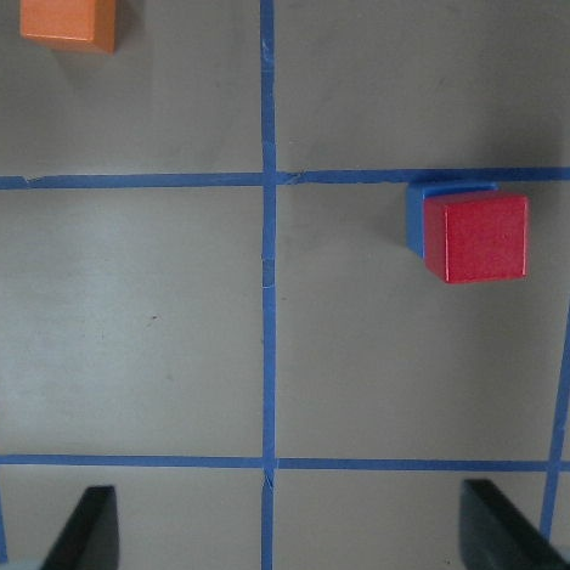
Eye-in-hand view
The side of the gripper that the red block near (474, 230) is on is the right.
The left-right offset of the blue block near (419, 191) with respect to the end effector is 10.8 cm right.
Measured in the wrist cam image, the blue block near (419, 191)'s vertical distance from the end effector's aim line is 10.6 cm up.
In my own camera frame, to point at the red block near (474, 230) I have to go up.
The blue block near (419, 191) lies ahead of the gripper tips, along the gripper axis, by 23.3 cm.
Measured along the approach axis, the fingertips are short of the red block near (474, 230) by 17.8 cm.
